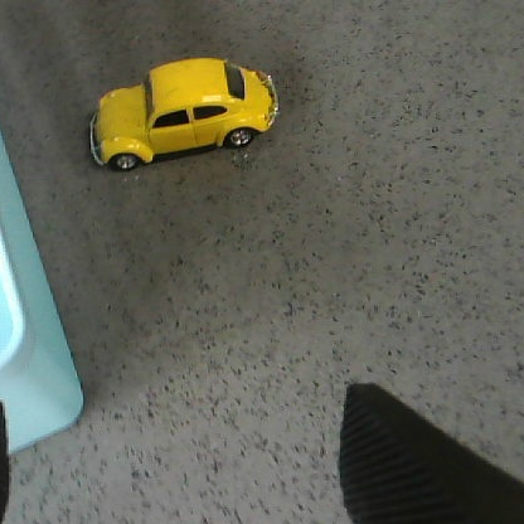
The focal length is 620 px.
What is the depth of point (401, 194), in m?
0.33
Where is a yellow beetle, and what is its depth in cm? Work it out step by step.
Position in the image: (194, 103)
Edge pixels: (91, 127), (275, 90)
Size in pixels = sqrt((275 - 91)**2 + (127 - 90)**2) = 188 px
Physical size ~ 11.1 cm
Depth = focal length * physical size / size in pixels = 620 * 11.1 / 188 = 36.6 cm
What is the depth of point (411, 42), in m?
0.38
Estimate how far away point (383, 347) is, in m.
0.30
